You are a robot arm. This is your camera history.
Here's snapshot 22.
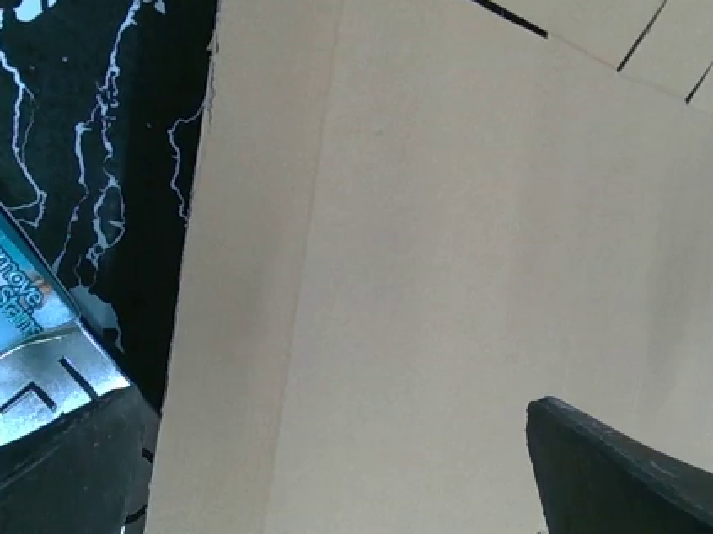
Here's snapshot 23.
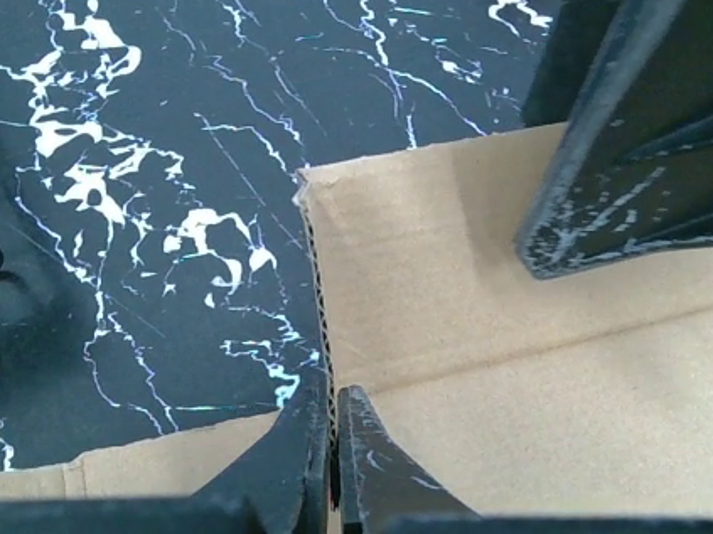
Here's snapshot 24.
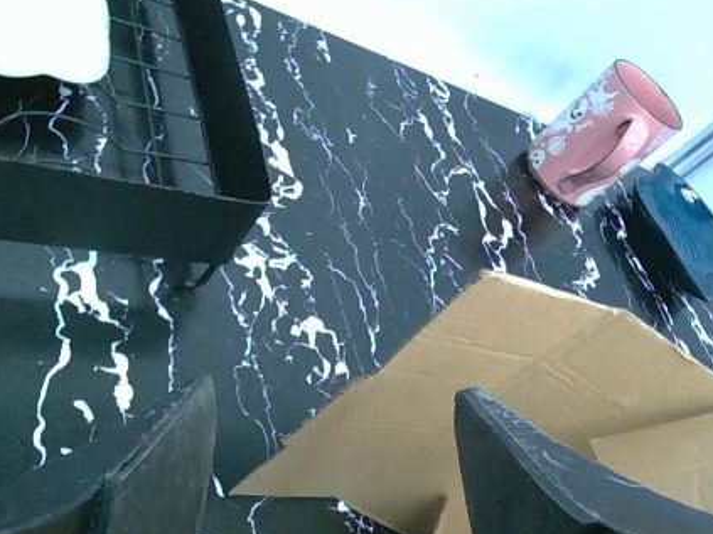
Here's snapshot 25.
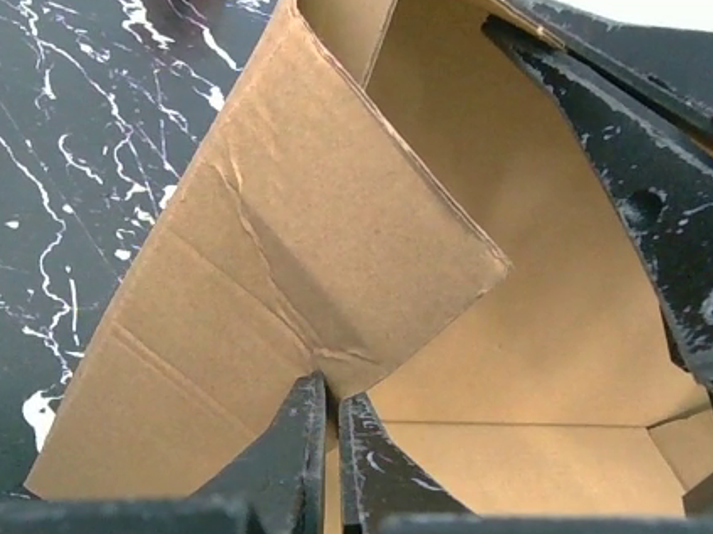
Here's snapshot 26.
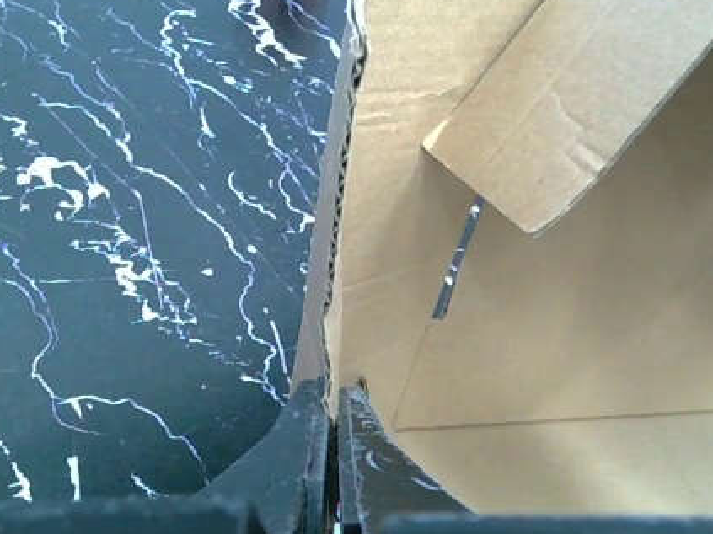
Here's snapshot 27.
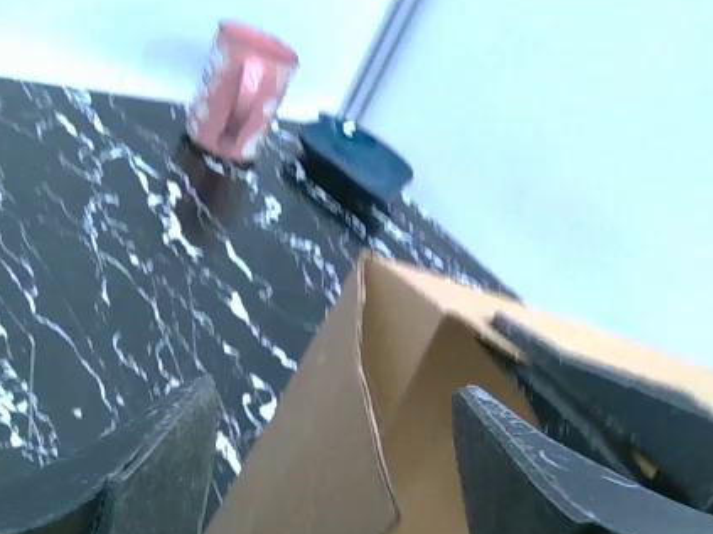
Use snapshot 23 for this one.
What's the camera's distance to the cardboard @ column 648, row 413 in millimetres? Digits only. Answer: 181
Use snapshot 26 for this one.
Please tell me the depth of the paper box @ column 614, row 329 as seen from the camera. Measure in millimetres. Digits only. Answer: 260
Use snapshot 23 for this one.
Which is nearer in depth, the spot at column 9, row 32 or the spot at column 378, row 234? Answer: spot at column 378, row 234
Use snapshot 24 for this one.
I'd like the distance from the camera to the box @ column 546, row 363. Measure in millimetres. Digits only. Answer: 233
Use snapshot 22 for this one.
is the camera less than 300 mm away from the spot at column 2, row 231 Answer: yes
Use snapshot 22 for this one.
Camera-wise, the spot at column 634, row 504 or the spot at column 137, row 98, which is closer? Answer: spot at column 634, row 504
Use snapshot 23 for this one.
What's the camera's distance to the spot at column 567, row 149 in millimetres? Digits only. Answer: 126
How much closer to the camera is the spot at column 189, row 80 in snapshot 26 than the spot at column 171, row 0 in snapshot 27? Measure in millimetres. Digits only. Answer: 314
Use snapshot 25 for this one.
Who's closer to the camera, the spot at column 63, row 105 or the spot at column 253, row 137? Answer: spot at column 253, row 137
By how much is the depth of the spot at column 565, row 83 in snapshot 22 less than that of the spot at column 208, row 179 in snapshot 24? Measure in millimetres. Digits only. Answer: 63
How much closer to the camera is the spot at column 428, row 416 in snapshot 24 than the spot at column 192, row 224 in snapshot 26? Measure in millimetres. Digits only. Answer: 61
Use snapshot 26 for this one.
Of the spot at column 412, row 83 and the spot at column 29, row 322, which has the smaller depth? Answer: spot at column 412, row 83
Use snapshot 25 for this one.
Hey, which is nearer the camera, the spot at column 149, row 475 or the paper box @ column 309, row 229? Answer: paper box @ column 309, row 229
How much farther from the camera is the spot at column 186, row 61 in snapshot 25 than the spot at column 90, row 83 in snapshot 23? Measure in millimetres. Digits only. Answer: 141
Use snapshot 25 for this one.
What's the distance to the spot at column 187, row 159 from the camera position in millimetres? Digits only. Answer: 370
